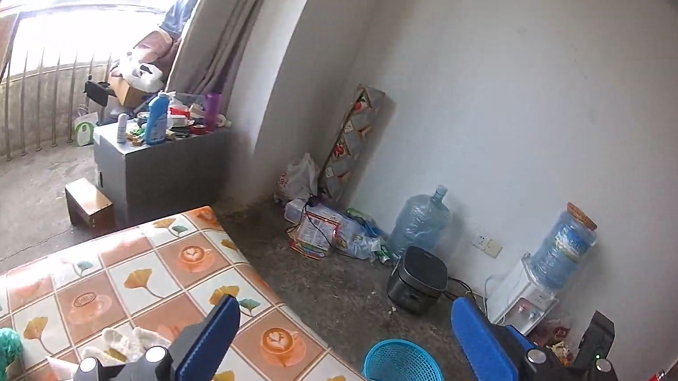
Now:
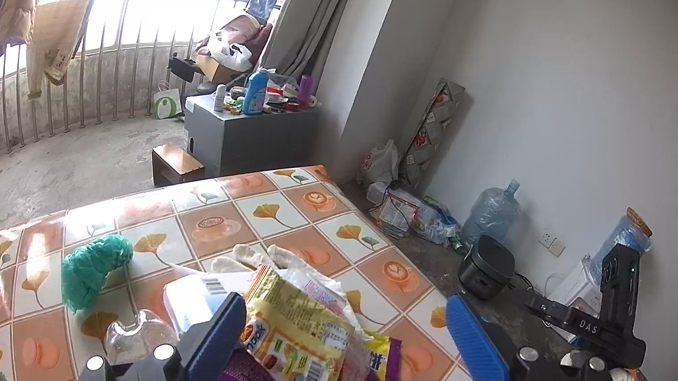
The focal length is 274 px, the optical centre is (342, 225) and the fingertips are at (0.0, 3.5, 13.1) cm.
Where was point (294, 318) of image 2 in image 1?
out of view
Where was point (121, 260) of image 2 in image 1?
[11, 357]
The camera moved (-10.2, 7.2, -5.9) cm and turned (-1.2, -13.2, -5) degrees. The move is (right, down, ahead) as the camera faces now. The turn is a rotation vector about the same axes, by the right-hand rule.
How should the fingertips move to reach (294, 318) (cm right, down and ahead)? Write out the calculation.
Match in image 1: out of view, so can't triangulate
Depth by eye: about 20.7 cm
Right of the camera: about -3.8 cm
Down from the camera: about 7.4 cm
Offset = (right, down, depth) - fingertips = (-3.8, 7.4, 20.7) - (0.0, 3.5, 13.1) = (-3.8, 3.9, 7.6) cm
Would closing now pinch that exact spot? no
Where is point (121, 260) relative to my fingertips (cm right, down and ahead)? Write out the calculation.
Match in image 1: (11, 357)
Lens distortion: too large to triangulate
Depth by eye: about 22.8 cm
Right of the camera: about -24.5 cm
Down from the camera: about 3.9 cm
Offset = (right, down, depth) - fingertips = (-24.5, 3.9, 22.8) - (0.0, 3.5, 13.1) = (-24.5, 0.4, 9.7) cm
Would closing now pinch that exact spot? no
